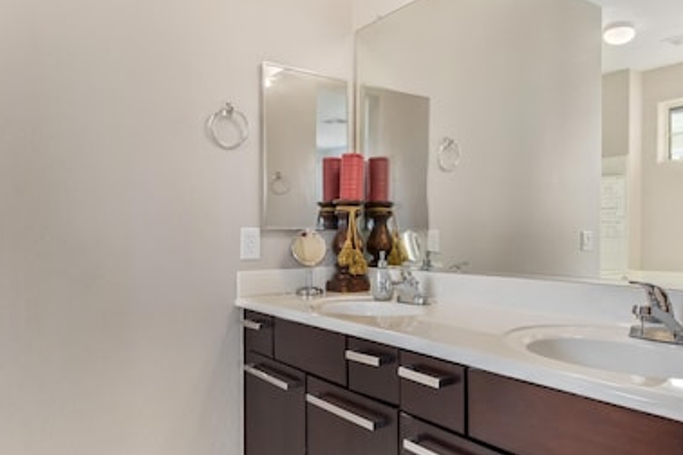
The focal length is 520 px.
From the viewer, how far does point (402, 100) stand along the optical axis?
6.79 ft

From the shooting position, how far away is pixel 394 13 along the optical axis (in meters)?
2.05

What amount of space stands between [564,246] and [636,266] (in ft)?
0.69

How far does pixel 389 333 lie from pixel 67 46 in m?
1.30

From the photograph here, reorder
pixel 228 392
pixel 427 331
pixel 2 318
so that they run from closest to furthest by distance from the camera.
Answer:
pixel 427 331, pixel 2 318, pixel 228 392

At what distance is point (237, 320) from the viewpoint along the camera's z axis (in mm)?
1931

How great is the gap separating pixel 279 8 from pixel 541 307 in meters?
1.47

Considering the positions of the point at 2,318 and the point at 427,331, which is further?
the point at 2,318

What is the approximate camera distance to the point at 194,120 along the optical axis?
1.86m

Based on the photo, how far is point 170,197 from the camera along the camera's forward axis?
5.93 feet

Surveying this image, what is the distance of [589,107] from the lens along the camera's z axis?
4.62ft

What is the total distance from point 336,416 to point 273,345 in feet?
1.37

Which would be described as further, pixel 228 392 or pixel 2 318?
pixel 228 392

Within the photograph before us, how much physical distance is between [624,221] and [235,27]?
1.47 metres

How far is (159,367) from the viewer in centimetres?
178

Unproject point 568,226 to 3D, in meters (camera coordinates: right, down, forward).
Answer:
(0.65, 0.00, 1.44)

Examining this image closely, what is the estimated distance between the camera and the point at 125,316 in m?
1.73

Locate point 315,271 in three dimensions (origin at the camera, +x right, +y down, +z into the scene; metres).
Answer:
(-0.10, 0.18, 2.10)

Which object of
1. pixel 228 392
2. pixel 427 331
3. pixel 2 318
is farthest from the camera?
pixel 228 392

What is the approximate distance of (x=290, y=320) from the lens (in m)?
1.62

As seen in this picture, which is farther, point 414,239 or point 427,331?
point 414,239

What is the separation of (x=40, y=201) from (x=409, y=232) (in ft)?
3.98

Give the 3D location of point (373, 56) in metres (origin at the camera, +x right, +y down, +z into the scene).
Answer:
(0.14, -0.71, 2.16)
